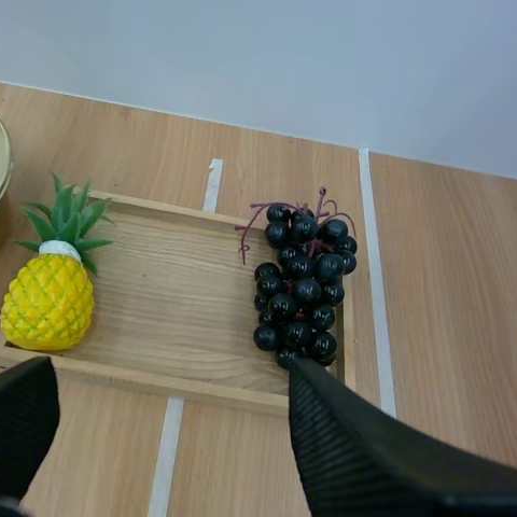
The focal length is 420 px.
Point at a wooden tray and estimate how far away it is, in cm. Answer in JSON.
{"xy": [170, 333], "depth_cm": 32.7}
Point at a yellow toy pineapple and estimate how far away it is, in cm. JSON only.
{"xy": [49, 301], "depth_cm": 26.7}
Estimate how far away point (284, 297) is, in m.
0.297
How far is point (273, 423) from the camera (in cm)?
30.9
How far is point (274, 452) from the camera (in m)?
0.299
